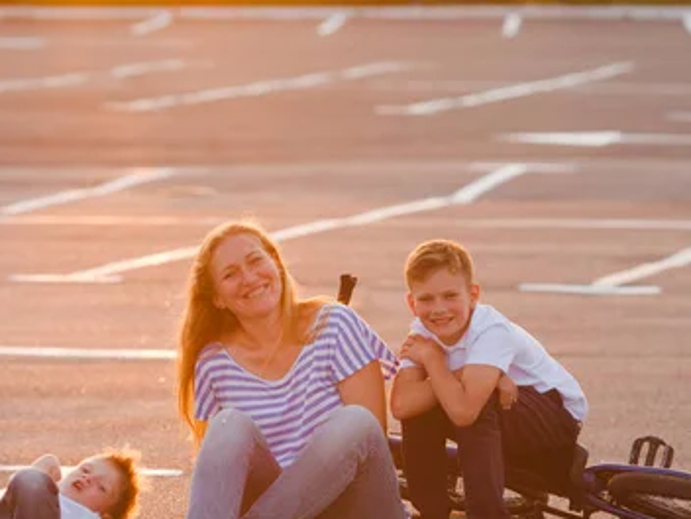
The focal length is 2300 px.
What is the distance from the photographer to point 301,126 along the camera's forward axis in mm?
26328

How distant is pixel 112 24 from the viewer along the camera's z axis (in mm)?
36884

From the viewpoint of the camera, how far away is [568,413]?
802 cm

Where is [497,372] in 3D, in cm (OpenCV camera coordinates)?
(51, 38, 774)

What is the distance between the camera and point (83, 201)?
20.3 m

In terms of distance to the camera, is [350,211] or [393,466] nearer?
[393,466]

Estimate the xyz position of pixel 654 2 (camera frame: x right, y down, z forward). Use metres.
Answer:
(5.23, -4.33, 39.23)

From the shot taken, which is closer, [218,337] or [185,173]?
[218,337]

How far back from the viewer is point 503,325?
794 centimetres

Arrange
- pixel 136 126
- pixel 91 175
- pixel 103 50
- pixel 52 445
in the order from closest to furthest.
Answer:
pixel 52 445 → pixel 91 175 → pixel 136 126 → pixel 103 50

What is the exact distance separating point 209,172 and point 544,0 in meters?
18.0

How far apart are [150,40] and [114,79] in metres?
4.37

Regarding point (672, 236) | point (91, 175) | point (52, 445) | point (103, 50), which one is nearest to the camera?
point (52, 445)

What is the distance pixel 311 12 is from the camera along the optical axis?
125 ft

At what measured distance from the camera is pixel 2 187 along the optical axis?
21203mm

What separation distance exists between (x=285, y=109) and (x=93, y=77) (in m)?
3.78

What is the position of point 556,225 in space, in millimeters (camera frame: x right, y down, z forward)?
(1709, -278, 18737)

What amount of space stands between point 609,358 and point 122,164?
11456 mm

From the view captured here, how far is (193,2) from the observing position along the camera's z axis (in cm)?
4030

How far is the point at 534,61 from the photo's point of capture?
105 feet

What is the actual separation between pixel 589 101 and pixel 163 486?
19722 mm

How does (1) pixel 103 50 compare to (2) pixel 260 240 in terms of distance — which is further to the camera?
(1) pixel 103 50

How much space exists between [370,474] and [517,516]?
2.77 ft
